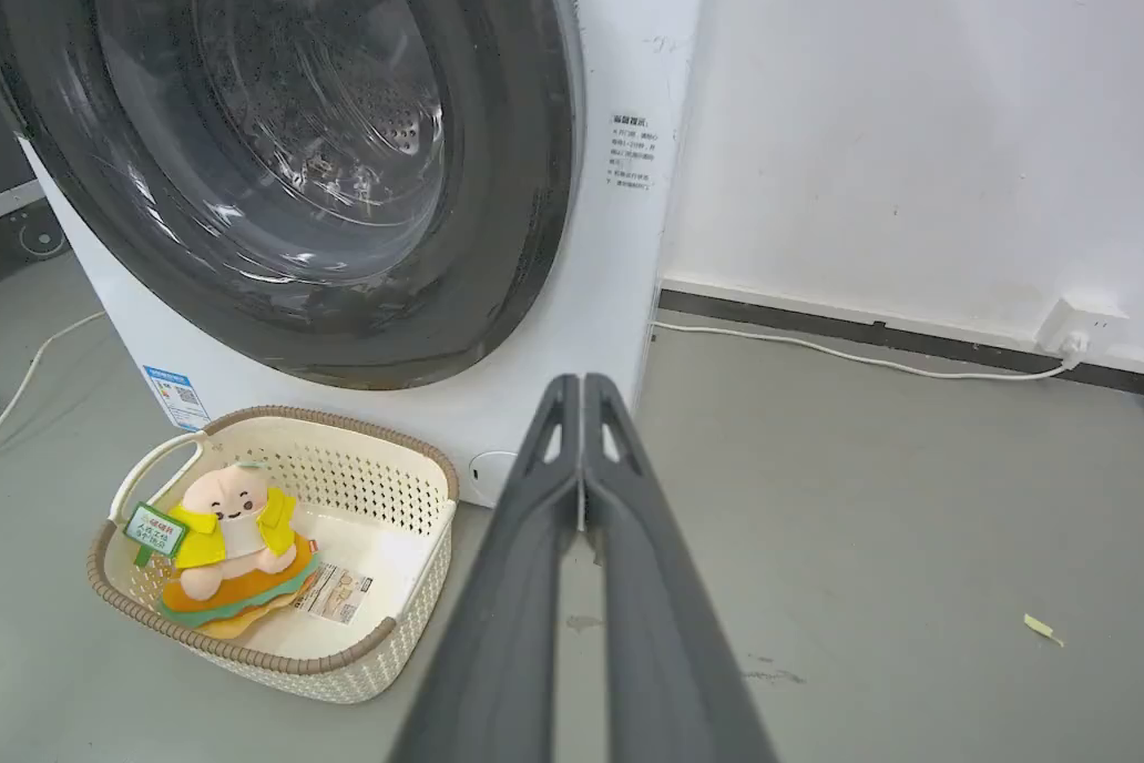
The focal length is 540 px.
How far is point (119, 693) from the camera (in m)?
0.508
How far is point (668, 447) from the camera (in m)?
0.782
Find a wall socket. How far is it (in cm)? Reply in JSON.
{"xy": [1090, 317], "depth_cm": 81.9}
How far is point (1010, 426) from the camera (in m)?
0.834
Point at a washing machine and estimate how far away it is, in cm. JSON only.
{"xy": [351, 149], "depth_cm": 48.7}
